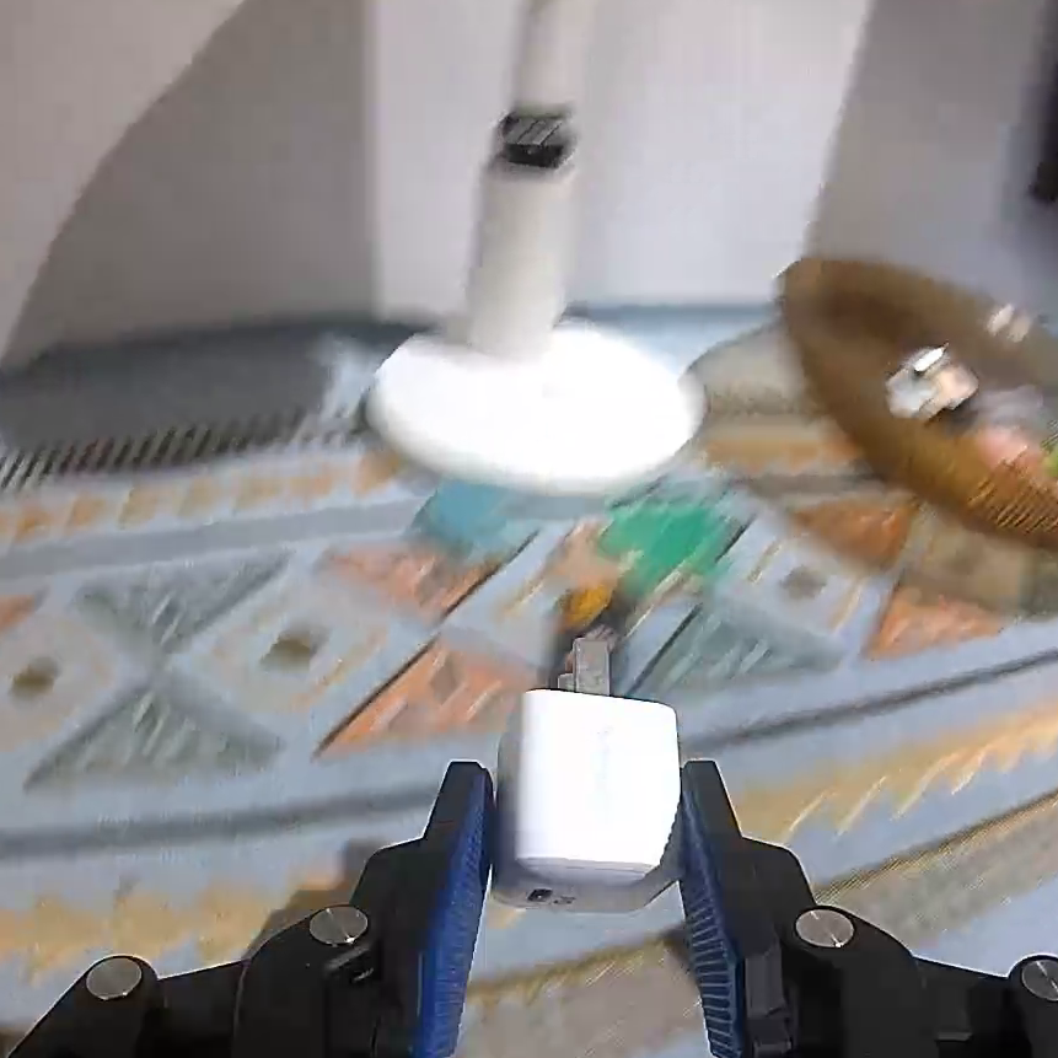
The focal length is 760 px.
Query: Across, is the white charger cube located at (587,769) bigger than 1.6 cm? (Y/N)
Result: Y
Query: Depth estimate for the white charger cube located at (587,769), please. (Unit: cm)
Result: 10.9 cm
